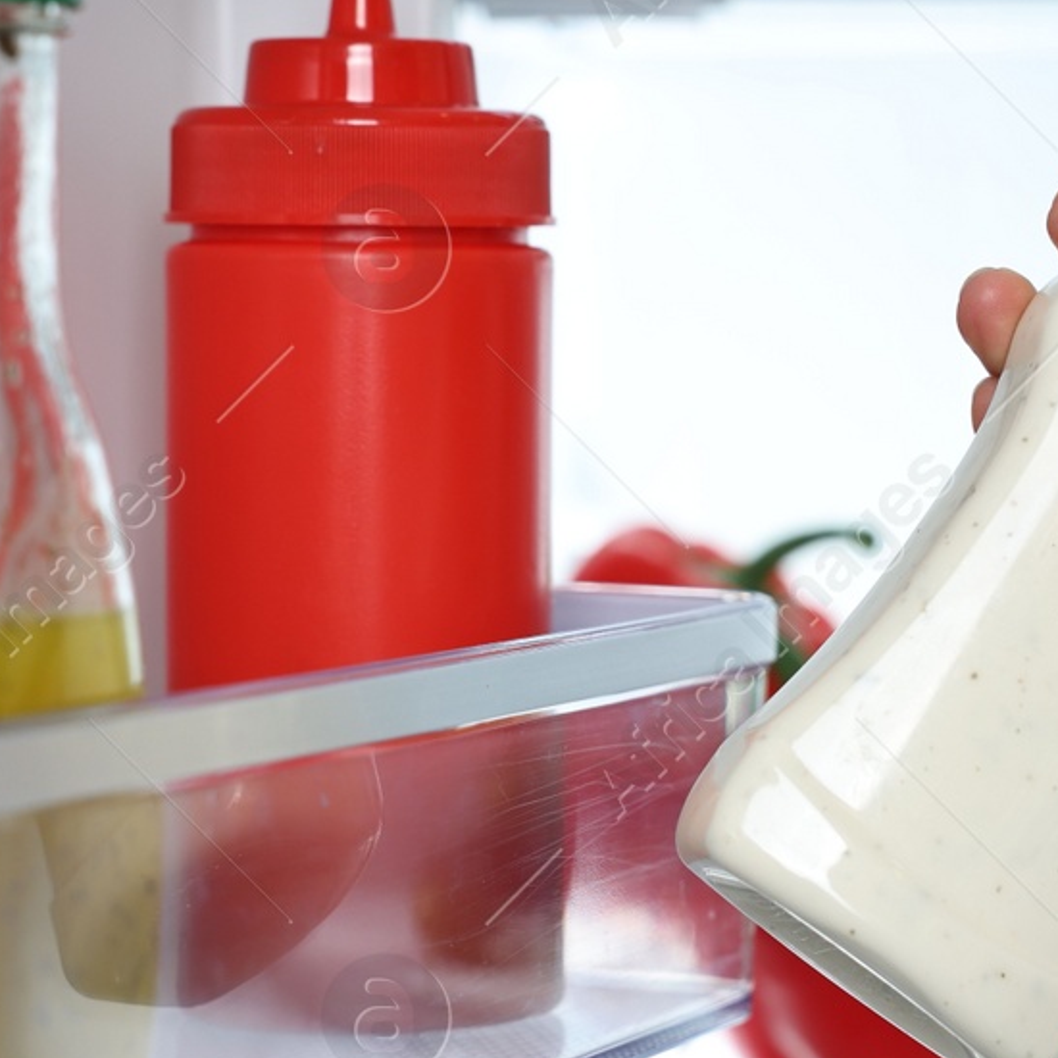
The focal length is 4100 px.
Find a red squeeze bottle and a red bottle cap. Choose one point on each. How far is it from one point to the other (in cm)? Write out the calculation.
Red squeeze bottle: pixel (356, 351), depth ≈ 67.8 cm
Red bottle cap: pixel (360, 122), depth ≈ 67.2 cm
Gap across the image ≈ 3.7 cm
Depth gap = 67.8 - 67.2 = 0.6 cm
Distance = √(gap across the image² + depth gap²) = √(3.7² + 0.6²) = 3.7 cm
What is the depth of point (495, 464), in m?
0.696
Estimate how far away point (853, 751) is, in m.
0.637
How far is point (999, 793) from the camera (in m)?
0.641
